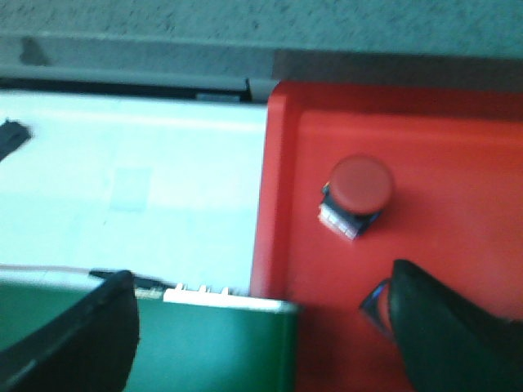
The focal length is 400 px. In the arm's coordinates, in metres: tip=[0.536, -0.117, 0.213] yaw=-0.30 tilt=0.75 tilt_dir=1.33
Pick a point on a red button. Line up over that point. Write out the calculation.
Red button: pixel (362, 181)
Going straight down, the gripper lands at: (281, 322)
Gap right in the picture ≈ 0.051 m
Gap up in the picture ≈ 0.079 m
Picture right, in the arm's axes = (cos(yaw), sin(yaw)) = (cos(-0.30), sin(-0.30)) = (0.955, -0.296)
Picture up, in the arm's axes = (-sin(yaw), cos(yaw)) = (0.296, 0.955)
Move = gap right × picture right + gap up × picture up = 0.051 × (0.955, -0.296) + 0.079 × (0.296, 0.955) = (0.072, 0.060) m
New position = tip + move = (0.536, -0.117) + (0.072, 0.060) = (0.608, -0.057) m
Length of the move = √(0.072² + 0.060²) = 0.094 m
Lined up before moving (within 0.02 m)? 0.094 ≥ 0.02, so no
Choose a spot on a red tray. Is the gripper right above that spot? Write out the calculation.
Red tray: pixel (449, 144)
Going straight down, the gripper lands at: (281, 322)
Gap right in the picture ≈ 0.136 m
Gap up in the picture ≈ 0.135 m
Picture right, in the arm's axes = (cos(yaw), sin(yaw)) = (cos(-0.30), sin(-0.30)) = (0.955, -0.296)
Picture up, in the arm's axes = (-sin(yaw), cos(yaw)) = (0.296, 0.955)
Move = gap right × picture right + gap up × picture up = 0.136 × (0.955, -0.296) + 0.135 × (0.296, 0.955) = (0.170, 0.089) m
New position = tip + move = (0.536, -0.117) + (0.170, 0.089) = (0.706, -0.028) m
Length of the move = √(0.170² + 0.089²) = 0.192 m
Lined up (within 0.02 m)? 0.192 ≥ 0.02, so no
